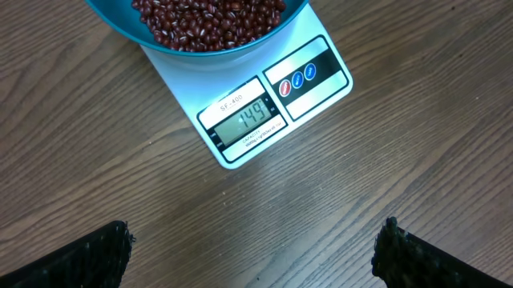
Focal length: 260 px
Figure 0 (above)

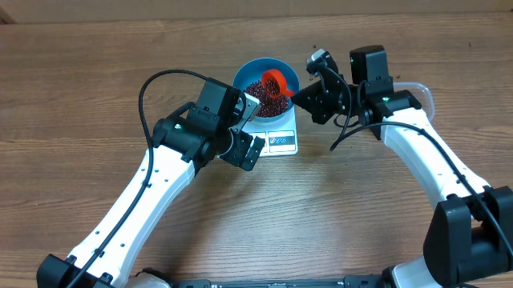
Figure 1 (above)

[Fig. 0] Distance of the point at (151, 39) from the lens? Approx. 206 mm.
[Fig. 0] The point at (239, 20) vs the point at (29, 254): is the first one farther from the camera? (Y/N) N.
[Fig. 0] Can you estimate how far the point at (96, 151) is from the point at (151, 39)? Approx. 127 mm.
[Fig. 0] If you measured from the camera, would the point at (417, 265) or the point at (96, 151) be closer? The point at (417, 265).
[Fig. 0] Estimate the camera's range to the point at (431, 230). Approx. 277 mm.
